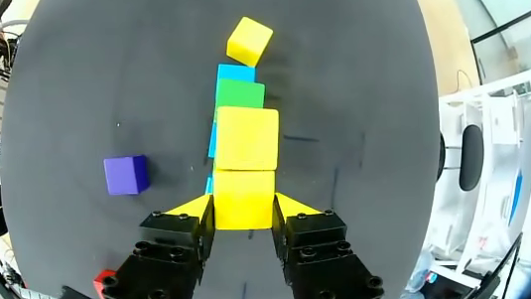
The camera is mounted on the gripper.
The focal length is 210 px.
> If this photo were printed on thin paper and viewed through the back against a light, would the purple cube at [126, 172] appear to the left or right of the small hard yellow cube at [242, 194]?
Right.
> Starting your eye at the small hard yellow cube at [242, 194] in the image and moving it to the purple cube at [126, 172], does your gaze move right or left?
Left.
